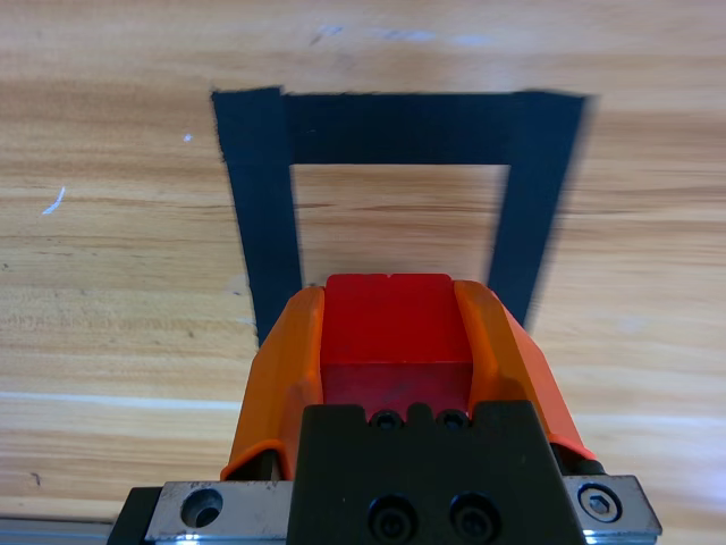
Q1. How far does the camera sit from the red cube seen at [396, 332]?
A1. About 12 centimetres.

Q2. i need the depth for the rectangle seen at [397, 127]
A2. About 12 centimetres.

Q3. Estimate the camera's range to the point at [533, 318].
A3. About 16 centimetres.

